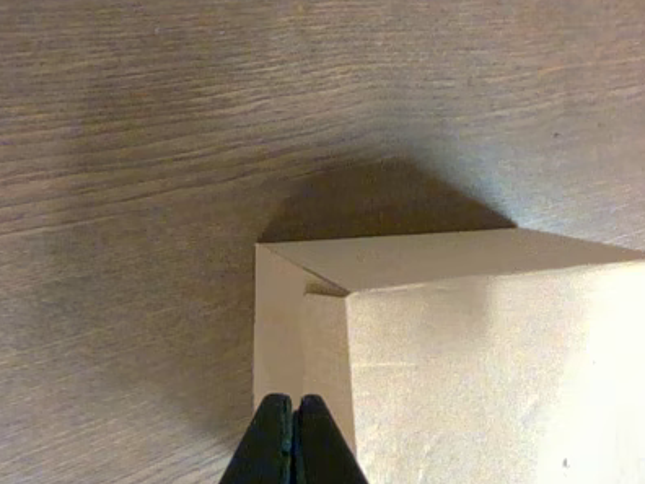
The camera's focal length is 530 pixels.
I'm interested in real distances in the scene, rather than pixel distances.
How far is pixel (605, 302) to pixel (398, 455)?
125 millimetres.
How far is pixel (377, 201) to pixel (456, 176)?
60 millimetres.
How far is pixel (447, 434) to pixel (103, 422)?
169 millimetres.
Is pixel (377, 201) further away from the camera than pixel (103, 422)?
Yes.
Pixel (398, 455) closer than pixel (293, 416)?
No.
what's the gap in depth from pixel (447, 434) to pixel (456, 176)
116 millimetres.
